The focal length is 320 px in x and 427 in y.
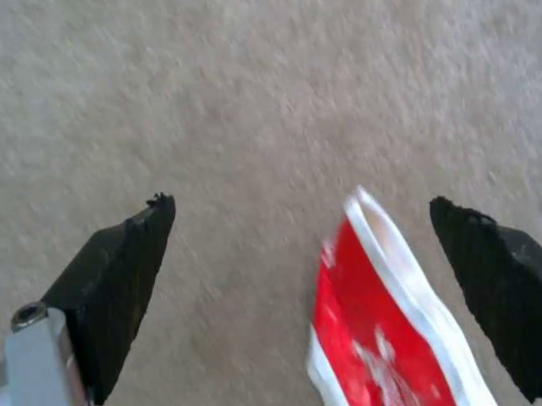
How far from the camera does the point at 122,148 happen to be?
0.218 m

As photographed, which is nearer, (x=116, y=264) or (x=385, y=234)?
(x=116, y=264)

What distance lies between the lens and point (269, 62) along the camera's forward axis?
244 mm

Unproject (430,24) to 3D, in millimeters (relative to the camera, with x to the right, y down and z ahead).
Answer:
(140, -117, 272)

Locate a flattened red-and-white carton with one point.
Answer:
[382,324]

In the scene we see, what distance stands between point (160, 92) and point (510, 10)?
0.317 meters

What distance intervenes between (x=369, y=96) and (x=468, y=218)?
6.49 inches

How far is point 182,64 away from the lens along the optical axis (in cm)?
23.5

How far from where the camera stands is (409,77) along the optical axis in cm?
25.9

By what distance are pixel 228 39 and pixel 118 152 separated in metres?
0.103

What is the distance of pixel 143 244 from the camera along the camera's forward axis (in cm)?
10.2

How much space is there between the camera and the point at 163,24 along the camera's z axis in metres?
0.239

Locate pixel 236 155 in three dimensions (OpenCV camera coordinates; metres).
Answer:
(-0.025, -0.026, 0.227)

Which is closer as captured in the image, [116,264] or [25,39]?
[116,264]

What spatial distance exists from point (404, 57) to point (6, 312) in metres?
0.313

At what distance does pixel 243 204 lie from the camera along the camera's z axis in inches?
8.72

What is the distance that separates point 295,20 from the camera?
255 millimetres

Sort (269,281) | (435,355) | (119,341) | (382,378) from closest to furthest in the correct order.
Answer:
(119,341), (435,355), (382,378), (269,281)
